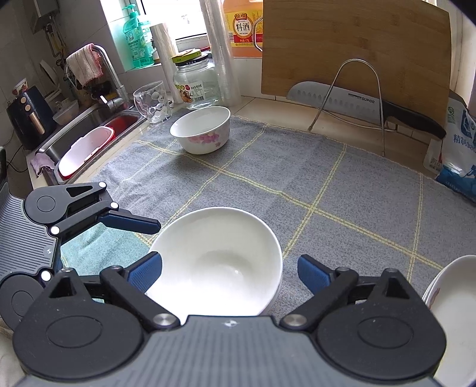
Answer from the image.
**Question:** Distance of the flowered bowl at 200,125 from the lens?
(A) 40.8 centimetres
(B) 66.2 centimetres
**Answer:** (A) 40.8 centimetres

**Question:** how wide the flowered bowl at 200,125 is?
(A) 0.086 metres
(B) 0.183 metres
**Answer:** (A) 0.086 metres

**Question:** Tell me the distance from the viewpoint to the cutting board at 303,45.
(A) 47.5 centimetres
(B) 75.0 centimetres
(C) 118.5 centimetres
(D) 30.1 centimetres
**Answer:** (D) 30.1 centimetres

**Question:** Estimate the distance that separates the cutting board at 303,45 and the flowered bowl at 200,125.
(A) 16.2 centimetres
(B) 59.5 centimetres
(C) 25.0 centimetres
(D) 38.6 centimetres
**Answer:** (C) 25.0 centimetres

